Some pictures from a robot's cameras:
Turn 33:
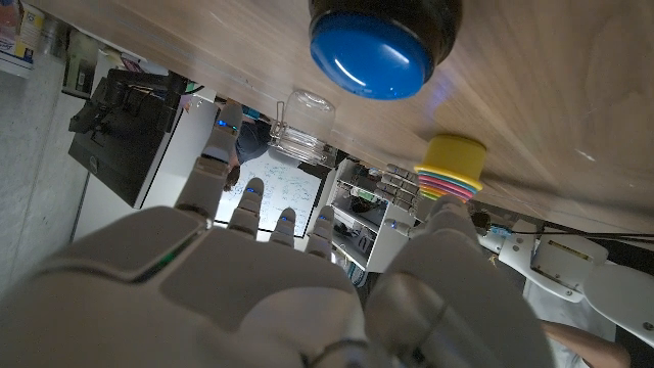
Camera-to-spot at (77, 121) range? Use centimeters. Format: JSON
{"answer_cm": 78.1}
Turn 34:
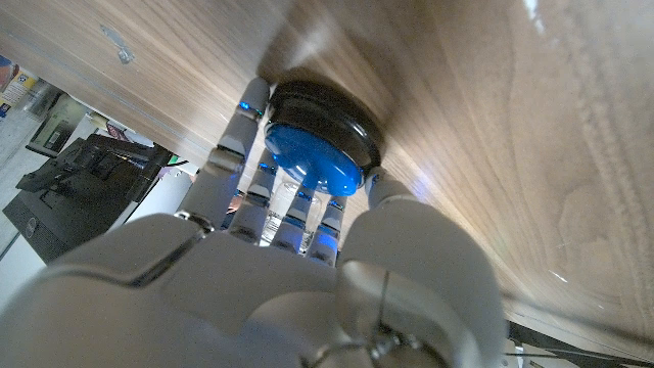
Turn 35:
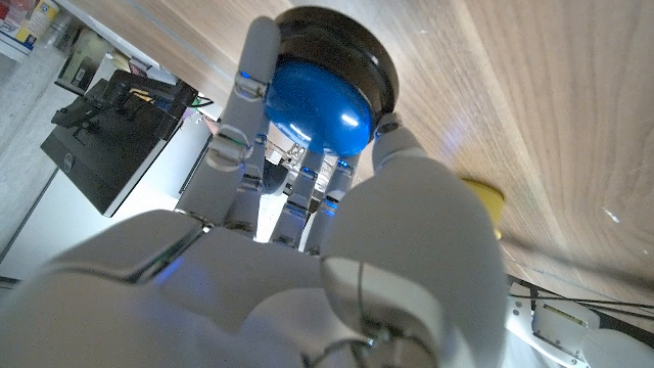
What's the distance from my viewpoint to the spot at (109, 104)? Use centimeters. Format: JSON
{"answer_cm": 68.0}
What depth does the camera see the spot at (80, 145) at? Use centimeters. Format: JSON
{"answer_cm": 84.1}
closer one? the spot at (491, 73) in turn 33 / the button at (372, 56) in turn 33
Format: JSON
{"answer": "button at (372, 56) in turn 33"}
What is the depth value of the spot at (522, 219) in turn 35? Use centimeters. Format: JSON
{"answer_cm": 31.6}
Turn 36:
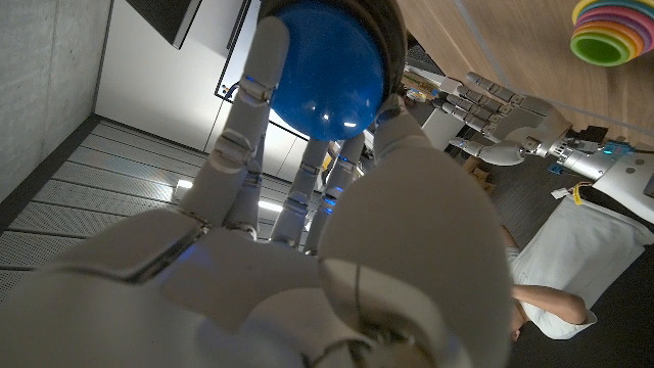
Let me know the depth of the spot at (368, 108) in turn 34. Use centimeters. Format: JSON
{"answer_cm": 11.0}
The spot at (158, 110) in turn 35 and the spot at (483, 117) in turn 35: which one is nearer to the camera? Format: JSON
{"answer": "spot at (483, 117) in turn 35"}
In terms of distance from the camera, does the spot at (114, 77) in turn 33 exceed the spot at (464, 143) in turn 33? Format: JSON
{"answer": true}
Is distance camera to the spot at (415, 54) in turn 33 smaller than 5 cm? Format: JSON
{"answer": false}
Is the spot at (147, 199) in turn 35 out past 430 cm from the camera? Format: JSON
{"answer": false}
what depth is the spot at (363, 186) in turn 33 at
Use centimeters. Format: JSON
{"answer_cm": 258.2}
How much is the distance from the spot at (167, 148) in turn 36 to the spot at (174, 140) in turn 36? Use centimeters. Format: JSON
{"answer_cm": 15.9}
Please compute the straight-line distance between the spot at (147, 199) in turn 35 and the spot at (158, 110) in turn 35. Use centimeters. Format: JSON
{"answer_cm": 159.0}
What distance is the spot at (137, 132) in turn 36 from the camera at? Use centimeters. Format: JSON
{"answer_cm": 211.2}
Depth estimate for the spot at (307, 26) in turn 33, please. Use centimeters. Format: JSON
{"answer_cm": 17.7}
